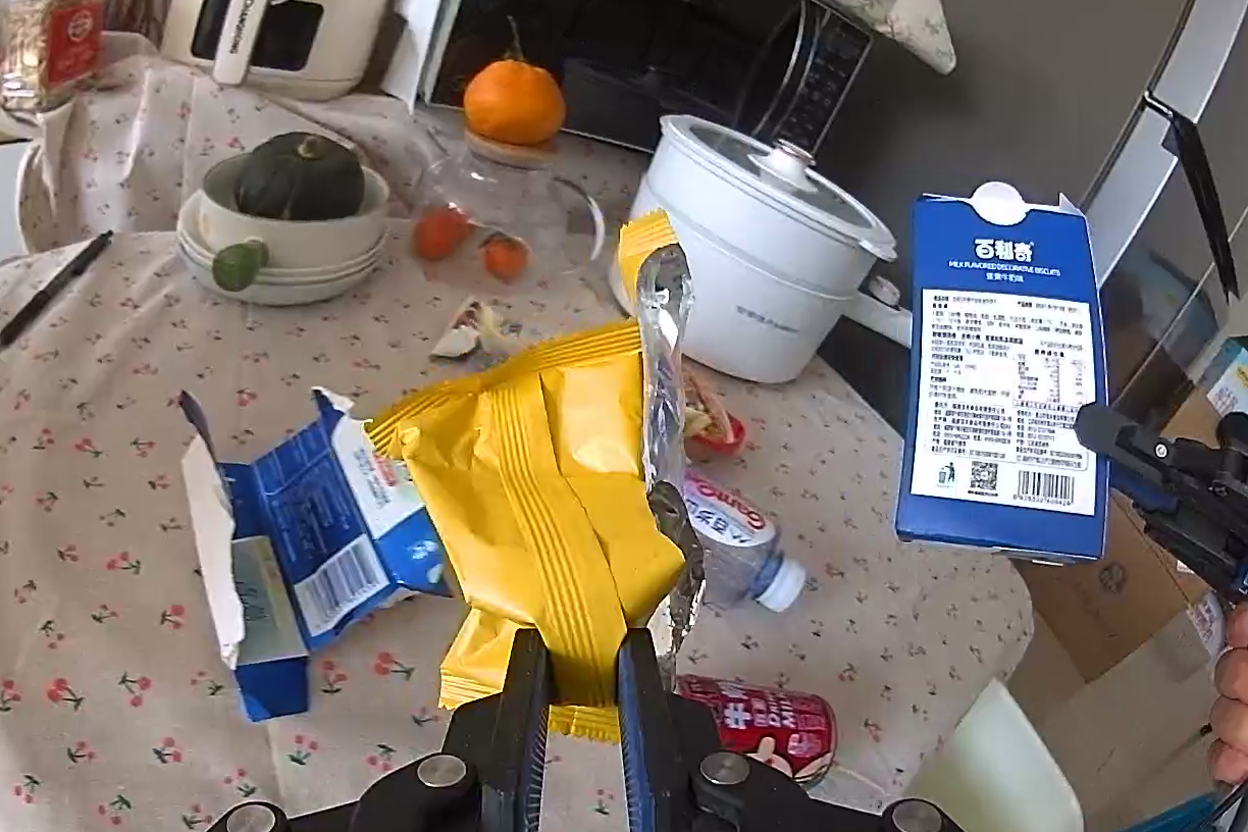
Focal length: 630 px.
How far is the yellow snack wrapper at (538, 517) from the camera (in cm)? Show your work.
True span ≈ 8.6 cm
Endpoints: (498, 365), (599, 741)
Span in the image = √((599 - 498)² + (741 - 365)²) = 389 px
Distance from the camera = focal length × true span / span in the image = 630 × 8.6 / 389 = 13.9 cm
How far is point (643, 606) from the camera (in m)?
0.116
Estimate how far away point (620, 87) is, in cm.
54.0
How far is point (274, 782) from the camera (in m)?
0.206
